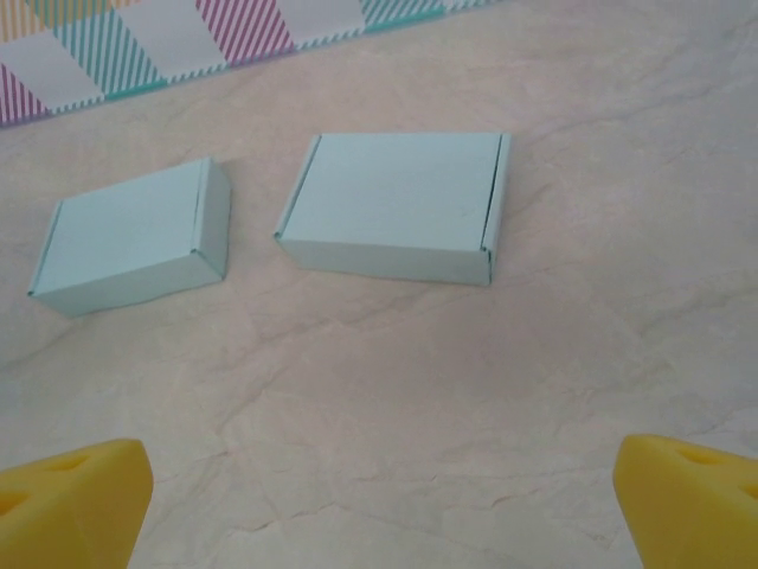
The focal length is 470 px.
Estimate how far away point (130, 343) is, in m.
0.371
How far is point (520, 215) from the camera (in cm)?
34.0
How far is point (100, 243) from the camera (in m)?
0.376
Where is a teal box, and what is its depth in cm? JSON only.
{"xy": [146, 237], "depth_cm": 36.6}
